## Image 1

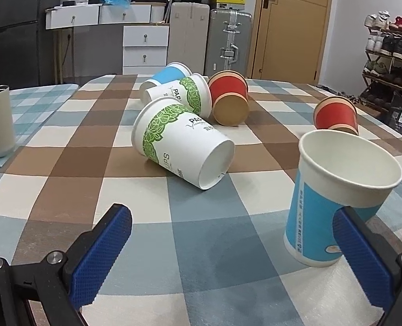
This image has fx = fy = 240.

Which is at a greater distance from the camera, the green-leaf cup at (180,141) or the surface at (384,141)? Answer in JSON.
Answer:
{"answer": "surface at (384,141)"}
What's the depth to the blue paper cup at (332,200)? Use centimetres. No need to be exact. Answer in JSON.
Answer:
{"answer_cm": 12}
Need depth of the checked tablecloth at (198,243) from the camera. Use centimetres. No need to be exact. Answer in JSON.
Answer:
{"answer_cm": 18}
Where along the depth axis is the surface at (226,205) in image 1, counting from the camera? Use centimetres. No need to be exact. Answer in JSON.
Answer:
{"answer_cm": 21}
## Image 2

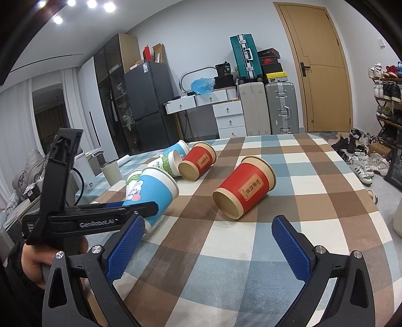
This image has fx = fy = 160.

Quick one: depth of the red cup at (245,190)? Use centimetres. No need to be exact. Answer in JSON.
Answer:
{"answer_cm": 20}
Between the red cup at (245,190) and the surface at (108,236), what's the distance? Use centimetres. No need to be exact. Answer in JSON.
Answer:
{"answer_cm": 26}
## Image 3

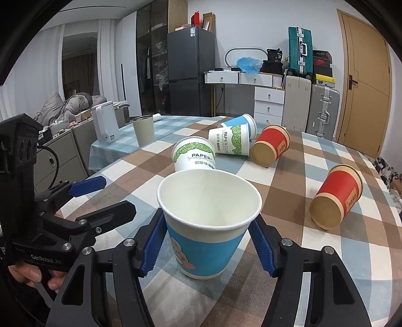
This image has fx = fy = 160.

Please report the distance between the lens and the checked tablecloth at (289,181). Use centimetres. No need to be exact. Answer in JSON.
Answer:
{"answer_cm": 25}
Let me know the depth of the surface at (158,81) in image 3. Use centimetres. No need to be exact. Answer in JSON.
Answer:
{"answer_cm": 209}
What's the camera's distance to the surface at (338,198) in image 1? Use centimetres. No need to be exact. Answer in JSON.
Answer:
{"answer_cm": 11}
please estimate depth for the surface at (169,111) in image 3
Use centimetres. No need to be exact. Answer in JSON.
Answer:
{"answer_cm": 228}
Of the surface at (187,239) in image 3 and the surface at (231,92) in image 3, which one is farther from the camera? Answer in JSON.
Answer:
{"answer": "surface at (231,92) in image 3"}
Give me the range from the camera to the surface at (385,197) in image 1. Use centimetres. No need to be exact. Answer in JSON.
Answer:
{"answer_cm": 11}
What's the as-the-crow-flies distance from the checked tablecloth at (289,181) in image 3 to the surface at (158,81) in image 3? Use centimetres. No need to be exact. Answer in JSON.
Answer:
{"answer_cm": 256}
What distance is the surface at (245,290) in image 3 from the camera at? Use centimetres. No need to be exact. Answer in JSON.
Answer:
{"answer_cm": 11}
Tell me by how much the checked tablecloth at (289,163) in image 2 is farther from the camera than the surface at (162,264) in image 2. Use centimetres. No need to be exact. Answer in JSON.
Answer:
{"answer_cm": 16}
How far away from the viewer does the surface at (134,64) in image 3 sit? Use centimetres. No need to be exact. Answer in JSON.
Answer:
{"answer_cm": 204}
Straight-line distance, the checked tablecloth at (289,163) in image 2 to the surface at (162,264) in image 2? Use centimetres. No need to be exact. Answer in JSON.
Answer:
{"answer_cm": 34}
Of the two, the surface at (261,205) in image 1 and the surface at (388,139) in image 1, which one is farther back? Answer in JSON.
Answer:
{"answer": "surface at (388,139) in image 1"}
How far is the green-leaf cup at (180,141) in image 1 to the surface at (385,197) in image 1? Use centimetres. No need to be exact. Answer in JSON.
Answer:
{"answer_cm": 16}
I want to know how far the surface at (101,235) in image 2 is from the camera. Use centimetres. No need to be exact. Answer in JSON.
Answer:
{"answer_cm": 24}
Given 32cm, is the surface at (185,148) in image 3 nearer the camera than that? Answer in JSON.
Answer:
{"answer": true}
